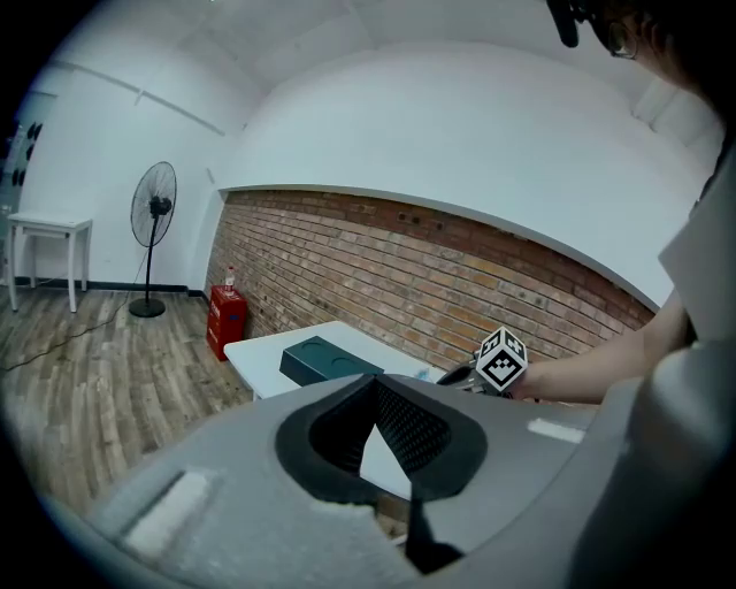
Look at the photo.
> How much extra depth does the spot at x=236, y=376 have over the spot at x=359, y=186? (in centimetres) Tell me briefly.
Approximately 30.7 centimeters.
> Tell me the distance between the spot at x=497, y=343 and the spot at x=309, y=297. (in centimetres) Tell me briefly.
Approximately 95.8 centimeters.
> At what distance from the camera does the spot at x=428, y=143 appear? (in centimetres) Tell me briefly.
About 62.0 centimeters.
